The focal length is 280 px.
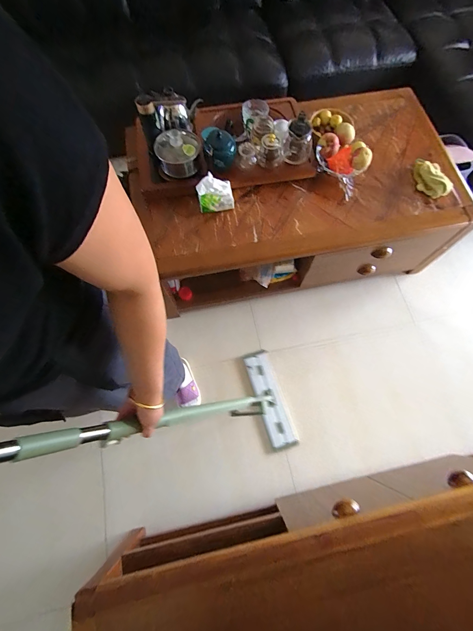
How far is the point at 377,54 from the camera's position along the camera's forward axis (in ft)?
5.35

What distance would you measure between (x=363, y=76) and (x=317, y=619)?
2374 millimetres

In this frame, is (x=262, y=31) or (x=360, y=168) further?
(x=262, y=31)

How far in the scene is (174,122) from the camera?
1.13 metres

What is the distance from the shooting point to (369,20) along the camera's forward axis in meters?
1.65

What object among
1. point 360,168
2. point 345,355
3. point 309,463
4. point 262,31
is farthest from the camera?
point 262,31

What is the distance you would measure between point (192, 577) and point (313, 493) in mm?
528

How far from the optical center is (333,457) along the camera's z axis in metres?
1.22

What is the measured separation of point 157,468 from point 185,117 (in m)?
1.51

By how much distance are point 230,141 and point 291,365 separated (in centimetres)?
98.6

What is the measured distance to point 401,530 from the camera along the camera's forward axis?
77.2cm

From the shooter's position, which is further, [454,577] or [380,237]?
[380,237]

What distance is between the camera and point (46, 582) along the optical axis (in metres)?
1.16

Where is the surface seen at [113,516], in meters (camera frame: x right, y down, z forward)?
(-0.514, 0.843, 1.191)

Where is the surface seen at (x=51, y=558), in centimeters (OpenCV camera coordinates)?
(-79.8, 104.9, 122.5)

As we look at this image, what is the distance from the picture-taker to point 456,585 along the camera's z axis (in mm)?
775

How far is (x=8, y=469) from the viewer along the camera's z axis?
145.3 centimetres

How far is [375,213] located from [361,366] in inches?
27.18

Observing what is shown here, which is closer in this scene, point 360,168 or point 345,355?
point 360,168

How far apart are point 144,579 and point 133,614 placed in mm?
66

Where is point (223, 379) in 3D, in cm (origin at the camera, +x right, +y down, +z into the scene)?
(-6.0, 30.1, 132.5)

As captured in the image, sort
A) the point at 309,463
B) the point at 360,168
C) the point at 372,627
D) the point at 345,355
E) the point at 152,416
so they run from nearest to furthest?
the point at 152,416, the point at 372,627, the point at 360,168, the point at 309,463, the point at 345,355

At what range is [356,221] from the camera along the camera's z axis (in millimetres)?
1163
